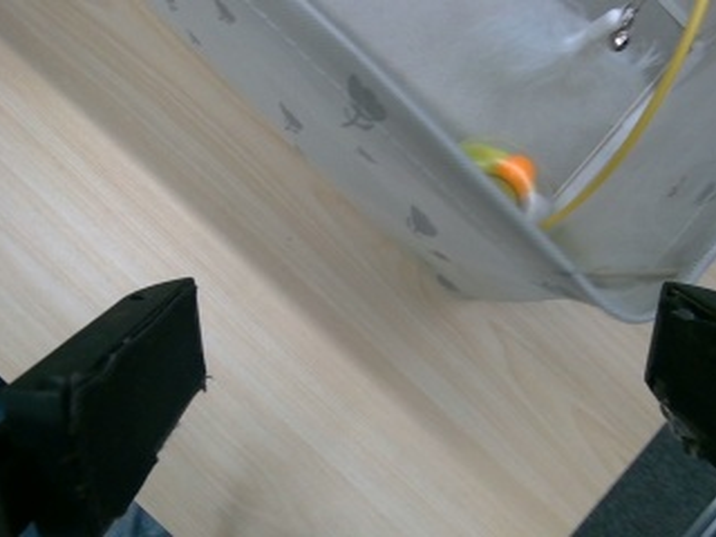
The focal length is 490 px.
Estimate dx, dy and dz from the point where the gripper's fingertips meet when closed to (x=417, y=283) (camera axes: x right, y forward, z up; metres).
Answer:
(0.029, 0.234, -0.004)

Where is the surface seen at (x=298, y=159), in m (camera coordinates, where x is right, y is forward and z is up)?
(-0.042, 0.350, 0.077)

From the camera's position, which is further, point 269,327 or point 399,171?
point 269,327

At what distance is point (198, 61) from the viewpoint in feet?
1.156

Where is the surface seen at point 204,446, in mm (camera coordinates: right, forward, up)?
(-105, 339, -123)

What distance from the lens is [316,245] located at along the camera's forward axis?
34.7 centimetres

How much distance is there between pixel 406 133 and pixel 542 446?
0.895 feet

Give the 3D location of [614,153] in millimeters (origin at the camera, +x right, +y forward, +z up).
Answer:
(186, 343, 84)

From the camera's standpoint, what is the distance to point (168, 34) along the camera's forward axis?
35.3 centimetres

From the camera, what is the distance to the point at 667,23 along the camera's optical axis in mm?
351

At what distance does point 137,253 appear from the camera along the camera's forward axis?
0.345 meters

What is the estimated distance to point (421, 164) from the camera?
17.9 centimetres

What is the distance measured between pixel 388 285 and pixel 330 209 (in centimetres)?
6.8

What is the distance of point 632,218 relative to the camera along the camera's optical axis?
22.9 cm

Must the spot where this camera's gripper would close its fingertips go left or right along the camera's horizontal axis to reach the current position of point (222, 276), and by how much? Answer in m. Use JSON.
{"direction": "left", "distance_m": 0.108}

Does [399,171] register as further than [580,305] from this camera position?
No

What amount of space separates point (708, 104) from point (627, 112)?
0.098 metres

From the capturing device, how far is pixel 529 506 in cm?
33.9

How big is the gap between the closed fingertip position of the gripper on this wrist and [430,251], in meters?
0.174

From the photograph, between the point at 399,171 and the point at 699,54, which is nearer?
the point at 399,171

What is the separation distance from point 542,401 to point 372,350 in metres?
0.128

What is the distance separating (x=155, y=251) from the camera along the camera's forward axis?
34.6 centimetres

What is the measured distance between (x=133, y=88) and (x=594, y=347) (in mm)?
380

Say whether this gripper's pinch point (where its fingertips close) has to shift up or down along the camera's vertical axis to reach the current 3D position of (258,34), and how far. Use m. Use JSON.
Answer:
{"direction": "up", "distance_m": 0.105}

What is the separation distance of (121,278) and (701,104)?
38.0 centimetres
